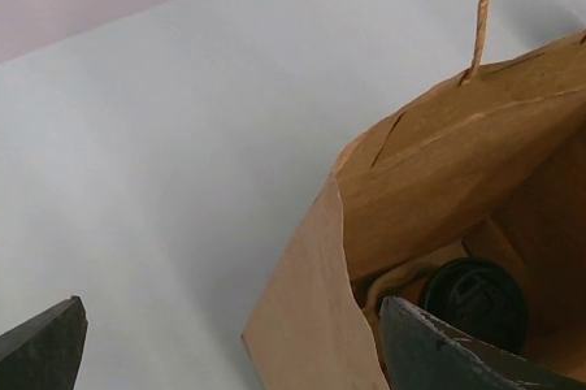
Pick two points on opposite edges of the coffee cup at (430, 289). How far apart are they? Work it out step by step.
Physical size ~ 13.0 cm
Endpoints: (373, 282), (526, 303)
Size in pixels = sqrt((526 - 373)**2 + (303 - 282)**2) = 154 px
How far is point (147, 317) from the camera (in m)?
0.481
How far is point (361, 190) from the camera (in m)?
0.288
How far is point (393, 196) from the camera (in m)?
0.327
